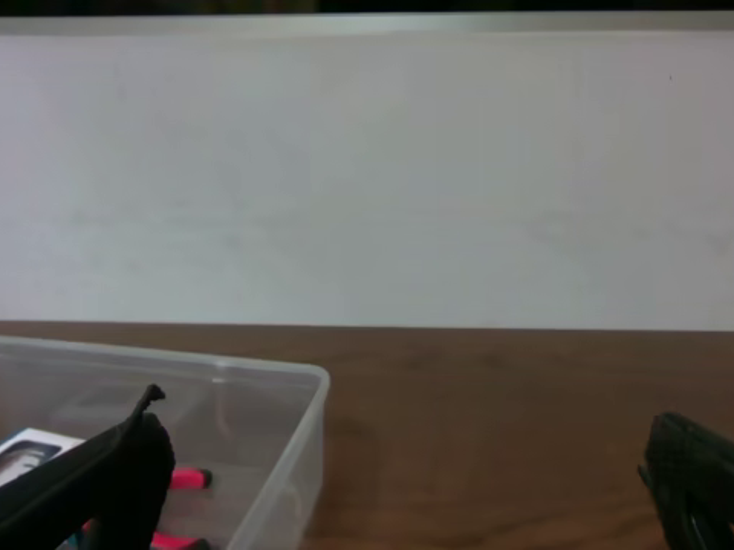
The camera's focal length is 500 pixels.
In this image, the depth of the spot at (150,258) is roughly 66 centimetres.
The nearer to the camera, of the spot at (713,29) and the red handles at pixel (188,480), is the red handles at pixel (188,480).
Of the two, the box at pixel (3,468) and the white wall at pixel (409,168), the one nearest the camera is the box.
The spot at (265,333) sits 65 centimetres from the camera.
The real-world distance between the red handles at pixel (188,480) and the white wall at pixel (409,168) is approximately 39 centimetres.
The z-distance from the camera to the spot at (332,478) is 40 centimetres.
